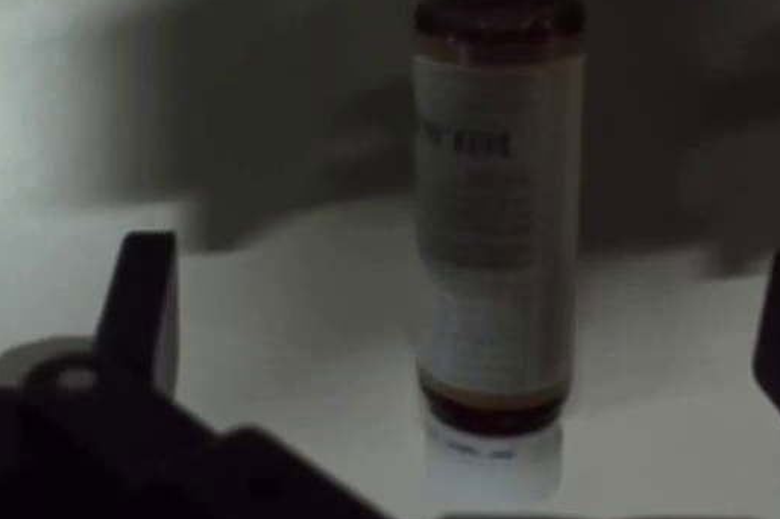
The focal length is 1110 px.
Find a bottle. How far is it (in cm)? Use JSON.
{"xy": [500, 228], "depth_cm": 15.5}
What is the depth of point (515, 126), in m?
0.150
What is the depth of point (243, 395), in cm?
18.8
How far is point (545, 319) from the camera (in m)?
0.161
